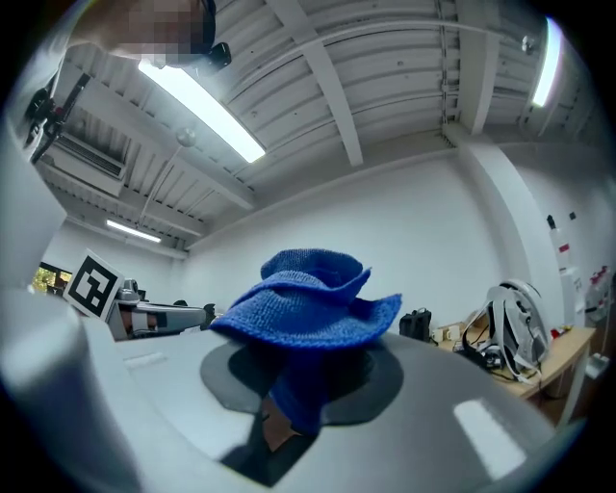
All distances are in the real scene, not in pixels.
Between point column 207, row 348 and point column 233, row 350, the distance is 13 millimeters.
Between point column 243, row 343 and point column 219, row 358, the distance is 15 millimeters.
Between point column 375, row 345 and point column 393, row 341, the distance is 11 millimeters.
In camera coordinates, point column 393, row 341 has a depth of 63 millimeters.
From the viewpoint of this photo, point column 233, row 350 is 52 millimeters away.
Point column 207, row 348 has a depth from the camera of 49 millimeters.
